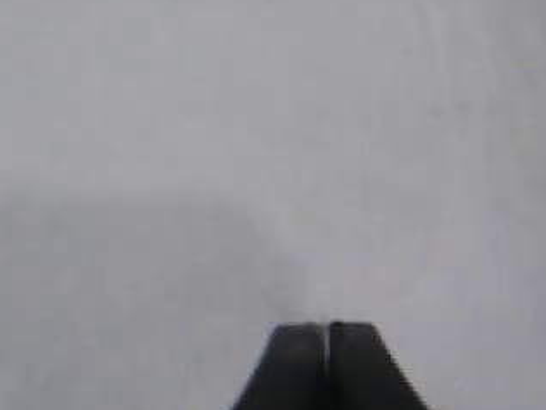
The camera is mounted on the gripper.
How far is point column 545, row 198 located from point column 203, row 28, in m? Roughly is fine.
About 0.10m, straight-line.
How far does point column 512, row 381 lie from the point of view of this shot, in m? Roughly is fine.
About 0.19m from the camera.
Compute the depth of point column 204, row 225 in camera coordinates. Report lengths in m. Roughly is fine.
0.19m.
